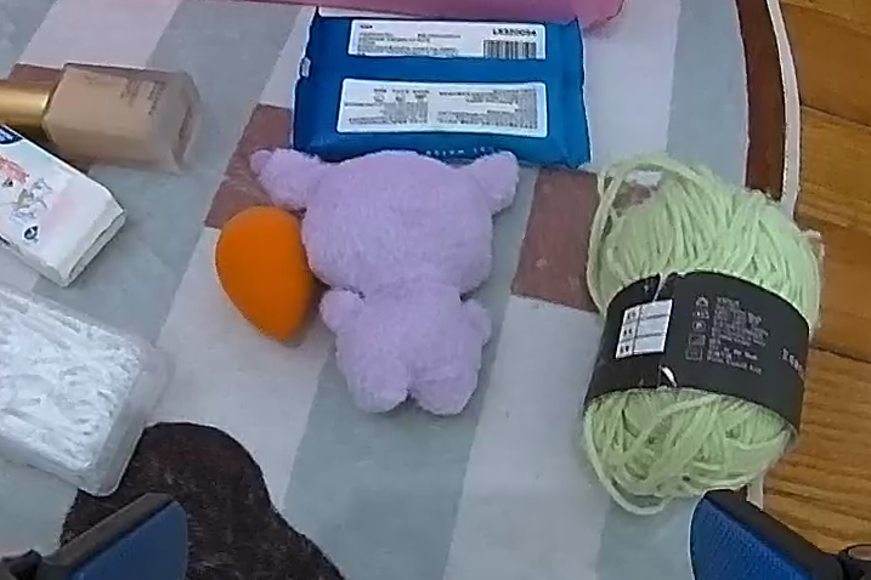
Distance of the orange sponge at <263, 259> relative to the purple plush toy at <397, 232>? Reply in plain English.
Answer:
The distance is about 5.0 cm.
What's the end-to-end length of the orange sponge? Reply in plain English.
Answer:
Roughly 5.0 cm.
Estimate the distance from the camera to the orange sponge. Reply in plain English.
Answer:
Maybe 31.9 cm.
